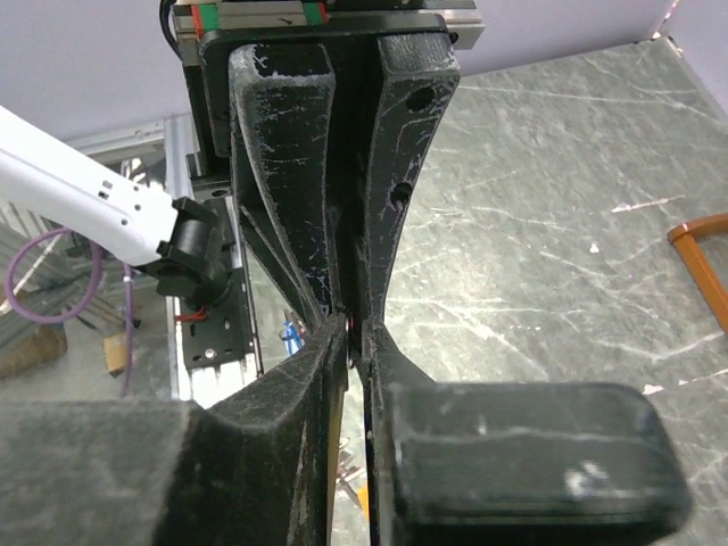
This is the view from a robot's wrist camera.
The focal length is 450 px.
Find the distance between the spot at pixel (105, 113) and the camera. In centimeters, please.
around 64.4 cm
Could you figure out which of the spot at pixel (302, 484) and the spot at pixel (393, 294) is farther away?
the spot at pixel (393, 294)
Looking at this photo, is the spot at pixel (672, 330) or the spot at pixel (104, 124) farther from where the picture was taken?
the spot at pixel (104, 124)
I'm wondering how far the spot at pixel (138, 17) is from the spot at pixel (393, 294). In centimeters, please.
around 45.5 cm
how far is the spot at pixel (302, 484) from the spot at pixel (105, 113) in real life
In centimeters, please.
around 73.4 cm
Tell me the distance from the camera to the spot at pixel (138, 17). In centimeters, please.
around 53.5 cm
